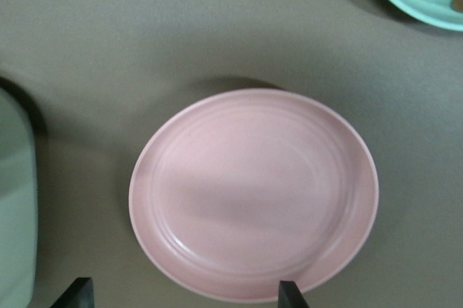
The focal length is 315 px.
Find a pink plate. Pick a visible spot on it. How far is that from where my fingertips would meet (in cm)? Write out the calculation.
Where the fingertips would meet: at (186, 297), depth: about 16.4 cm
Pink plate: at (253, 193), depth: about 27.3 cm
Ahead = object depth - fingertip depth = 27.3 - 16.4 = 10.9 cm
Right of the fingertips: about 5.1 cm
Down from the fingertips: about -4.9 cm
Distance = sqrt(ahead^2 + right^2 + down^2) = sqrt(10.9^2 + 5.1^2 + (-4.9)^2) = 13.0 cm
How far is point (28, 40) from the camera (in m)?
0.226
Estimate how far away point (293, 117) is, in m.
0.236
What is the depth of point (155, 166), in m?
0.252
